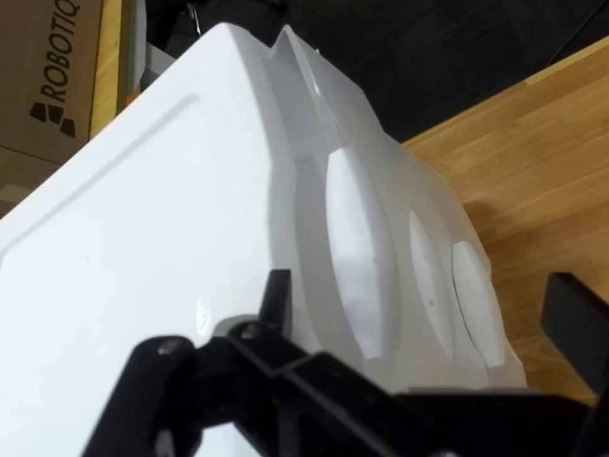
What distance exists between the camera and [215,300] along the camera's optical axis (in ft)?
0.675

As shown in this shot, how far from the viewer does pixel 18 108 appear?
0.849m

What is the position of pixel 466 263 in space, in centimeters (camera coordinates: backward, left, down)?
(-28.2, -10.0, 2.1)

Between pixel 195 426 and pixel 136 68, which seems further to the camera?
pixel 136 68

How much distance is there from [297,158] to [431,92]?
1.337 meters

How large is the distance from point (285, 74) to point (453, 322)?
148 mm

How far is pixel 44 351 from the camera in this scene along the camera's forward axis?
12.22 inches

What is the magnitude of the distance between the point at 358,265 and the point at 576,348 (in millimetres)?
74

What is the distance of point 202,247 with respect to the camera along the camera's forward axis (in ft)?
0.723

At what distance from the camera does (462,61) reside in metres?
1.365

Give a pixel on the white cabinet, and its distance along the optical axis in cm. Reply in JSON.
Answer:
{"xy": [130, 223], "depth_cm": 27.1}

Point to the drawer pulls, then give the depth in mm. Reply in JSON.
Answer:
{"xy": [364, 253], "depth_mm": 168}

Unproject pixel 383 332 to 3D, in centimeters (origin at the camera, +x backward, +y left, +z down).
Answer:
(-16.7, -2.9, 3.8)

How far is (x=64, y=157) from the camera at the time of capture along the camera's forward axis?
0.880 metres

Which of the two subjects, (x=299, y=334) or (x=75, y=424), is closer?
(x=299, y=334)

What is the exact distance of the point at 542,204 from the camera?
0.408m

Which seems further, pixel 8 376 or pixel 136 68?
pixel 136 68

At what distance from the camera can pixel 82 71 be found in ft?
3.172

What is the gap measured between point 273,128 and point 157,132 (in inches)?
3.80
